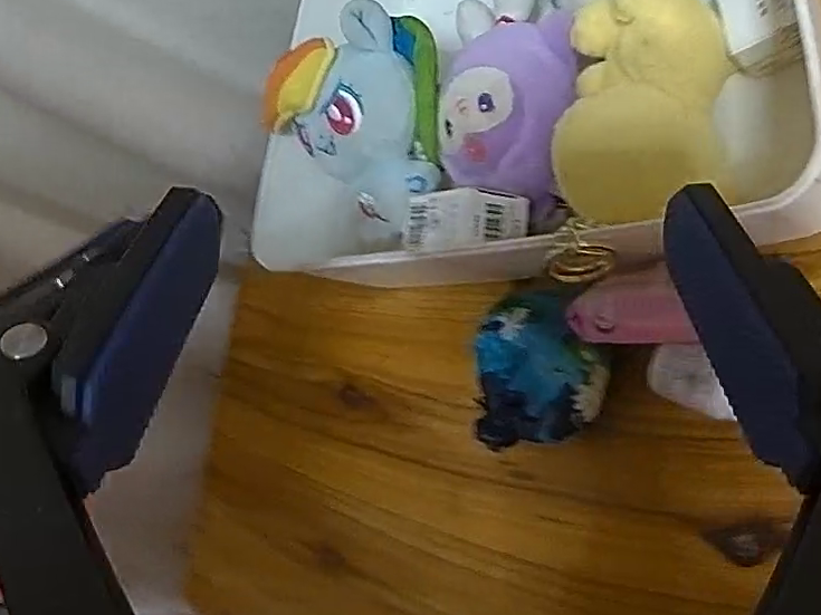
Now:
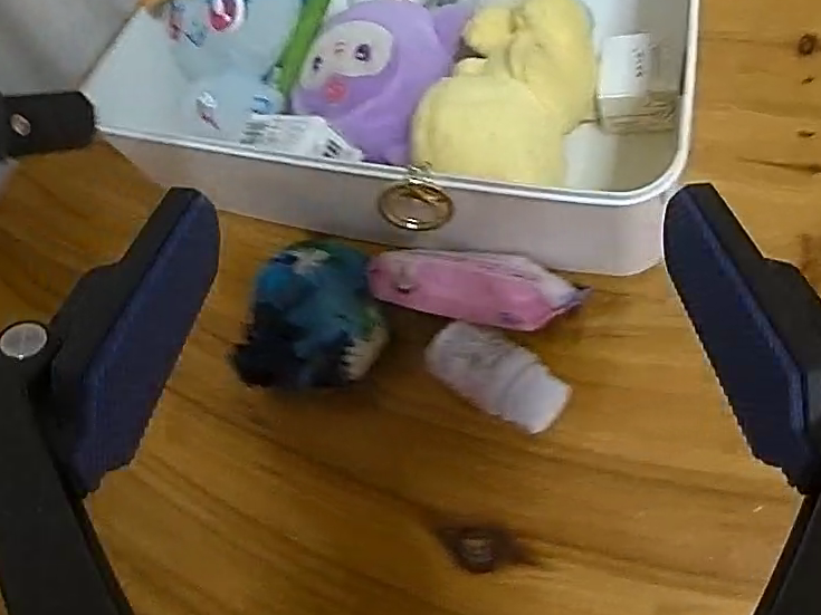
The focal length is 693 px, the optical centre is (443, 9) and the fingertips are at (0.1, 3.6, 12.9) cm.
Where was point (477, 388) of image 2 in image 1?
[701, 402]
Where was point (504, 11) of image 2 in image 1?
[602, 4]
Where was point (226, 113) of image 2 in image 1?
[386, 205]
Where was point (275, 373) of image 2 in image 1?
[518, 434]
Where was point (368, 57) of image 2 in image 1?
[491, 106]
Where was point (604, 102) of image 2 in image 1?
[739, 55]
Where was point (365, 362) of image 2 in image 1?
[595, 403]
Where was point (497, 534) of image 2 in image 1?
[759, 525]
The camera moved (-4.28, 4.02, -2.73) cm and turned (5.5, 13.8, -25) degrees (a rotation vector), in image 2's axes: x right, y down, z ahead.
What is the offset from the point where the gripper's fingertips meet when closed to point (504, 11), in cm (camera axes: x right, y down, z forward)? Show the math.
Same point in image 1: (602, 4)
Lens distortion: small
Without the rotation = (602, 4) rotated by (-5.5, -13.8, 25) degrees = (411, 99)
Shift in x = 411 - 504 = -93 px
Pixels from centre = 411 - 443 = -32 px
Depth = (focal length · move right - pixels from centre · move ahead) / shift = (693 · (-4.28) - (-32) · (-2.73)) / (-93) = (-2966.04 - 87.36) / (-93) = -3053.4 / (-93) = 32.8 cm
Right of the camera = (x - centre x) · depth / focal length = (504 - 443) · 32.8 / 693 = 2.9 cm
Down from the camera = (y - centre y) · depth / focal length = (11 - 9) · 32.8 / 693 = 0.1 cm
From the fingertips = (right, down, depth) - fingertips = (2.9, 0.1, 32.8) - (0.1, 3.6, 12.9) = (2.8, -3.5, 19.9) cm
Is that point where the fingertips would close? no
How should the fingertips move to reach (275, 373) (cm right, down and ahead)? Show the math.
Same point in image 1: (518, 434)
Lens distortion: large, but it has little effect on this depth
Without the rotation = (518, 434) rotated by (-5.5, -13.8, 25) degrees = (132, 501)
Shift in x = 132 - 275 = -143 px
Pixels from centre = 132 - 443 = -311 px
Depth = (focal length · move right - pixels from centre · move ahead) / shift = (693 · (-4.28) - (-311) · (-2.73)) / (-143) = (-2966.04 - 849.03) / (-143) = -3815.07 / (-143) = 26.7 cm
Right of the camera ≈ -7.4 cm
Down from the camera ≈ 16.0 cm
From the fingertips = (right, down, depth) - fingertips = (-7.4, 16.0, 26.7) - (0.1, 3.6, 12.9) = (-7.5, 12.4, 13.8) cm
Is that point where the fingertips would close? no
